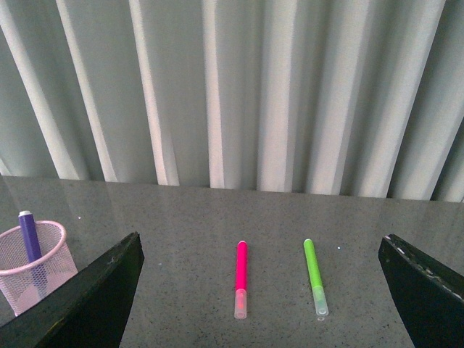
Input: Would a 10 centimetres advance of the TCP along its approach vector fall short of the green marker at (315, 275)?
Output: yep
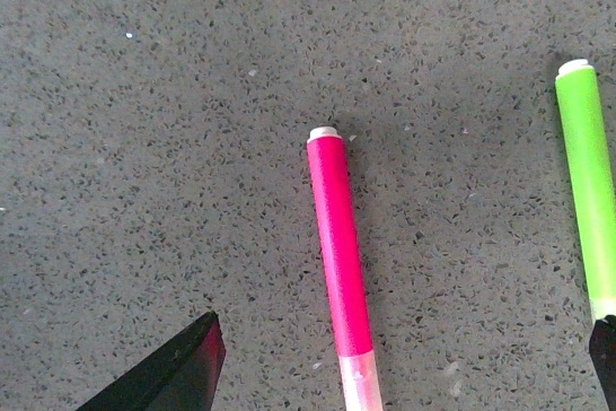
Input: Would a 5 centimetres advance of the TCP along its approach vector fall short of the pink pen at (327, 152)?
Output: yep
